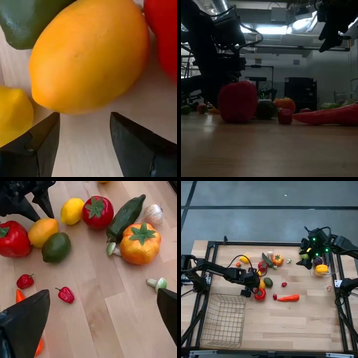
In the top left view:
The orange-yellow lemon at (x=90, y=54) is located 2.0 in from the end effector's fingertips.
